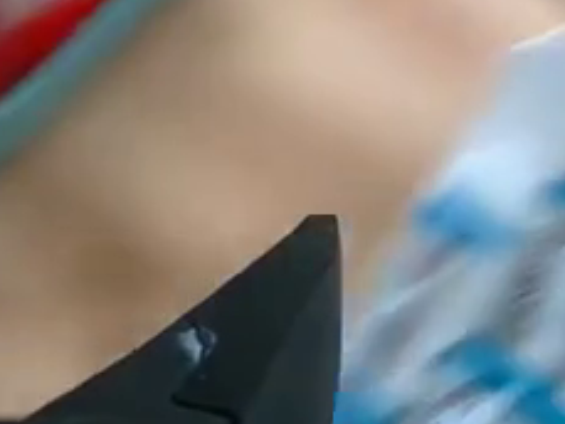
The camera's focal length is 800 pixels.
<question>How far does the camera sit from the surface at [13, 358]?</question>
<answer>0.300m, roughly.</answer>
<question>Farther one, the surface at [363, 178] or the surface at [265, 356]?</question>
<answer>The more distant is the surface at [363, 178].</answer>
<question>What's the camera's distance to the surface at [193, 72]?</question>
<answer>The camera is 0.335m from the surface at [193, 72].</answer>
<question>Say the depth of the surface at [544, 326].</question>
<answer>0.301m, roughly.</answer>
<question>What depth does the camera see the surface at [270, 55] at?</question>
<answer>Somewhere near 0.340m.</answer>
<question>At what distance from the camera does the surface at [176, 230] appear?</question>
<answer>Close to 0.316m.</answer>
